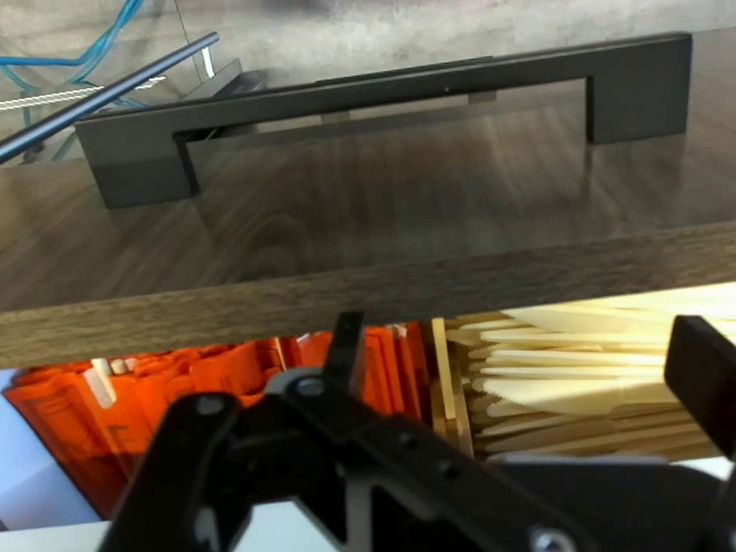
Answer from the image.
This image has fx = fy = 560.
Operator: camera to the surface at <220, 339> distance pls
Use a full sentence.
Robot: The range from the camera to the surface at <220, 339> is 16.4 centimeters.
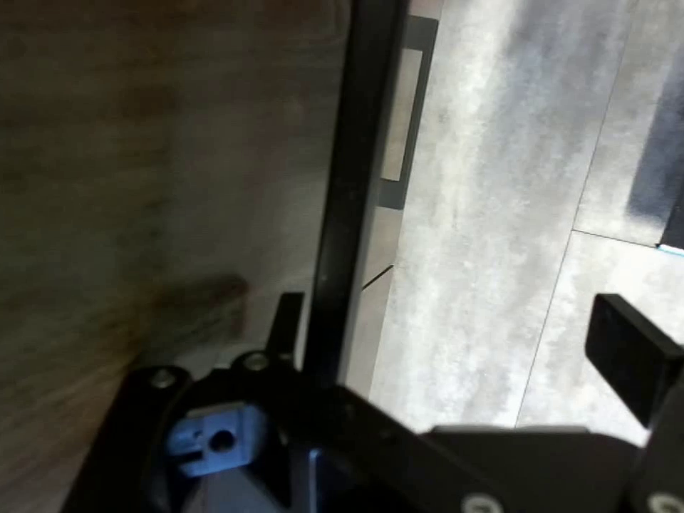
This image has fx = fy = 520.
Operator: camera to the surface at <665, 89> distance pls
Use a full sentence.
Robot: The range from the camera to the surface at <665, 89> is 70.8 centimeters.
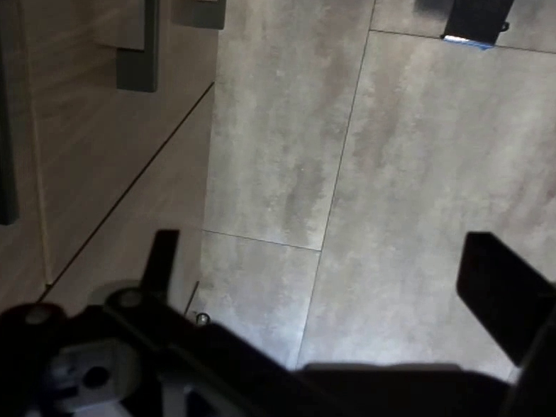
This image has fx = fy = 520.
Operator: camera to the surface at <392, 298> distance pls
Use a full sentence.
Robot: The range from the camera to the surface at <392, 298> is 115.3 centimeters.
